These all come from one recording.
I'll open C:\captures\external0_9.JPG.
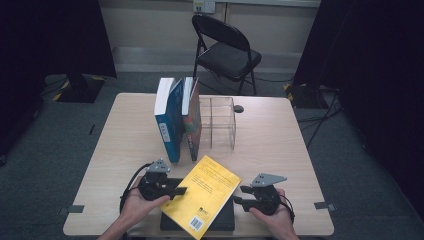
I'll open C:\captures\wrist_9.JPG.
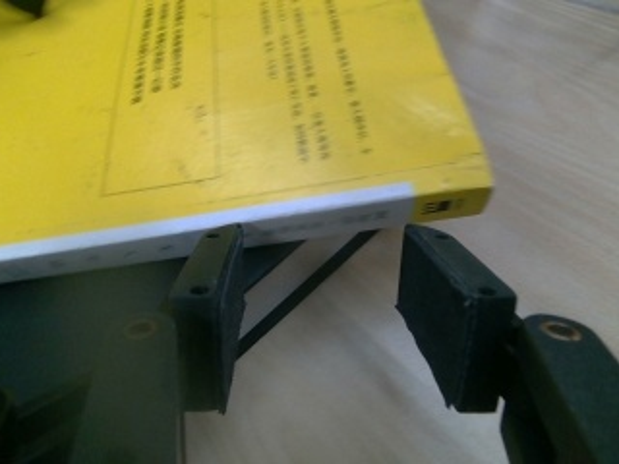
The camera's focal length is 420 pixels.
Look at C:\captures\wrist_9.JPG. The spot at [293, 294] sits 15.3 centimetres from the camera.
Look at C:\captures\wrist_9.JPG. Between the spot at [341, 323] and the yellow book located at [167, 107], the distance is 9.0 centimetres.
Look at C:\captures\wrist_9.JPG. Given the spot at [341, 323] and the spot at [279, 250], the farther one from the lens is the spot at [341, 323].
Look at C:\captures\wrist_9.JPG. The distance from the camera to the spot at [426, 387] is 13.4 centimetres.
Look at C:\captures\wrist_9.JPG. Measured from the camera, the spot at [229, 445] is 13.0 centimetres away.
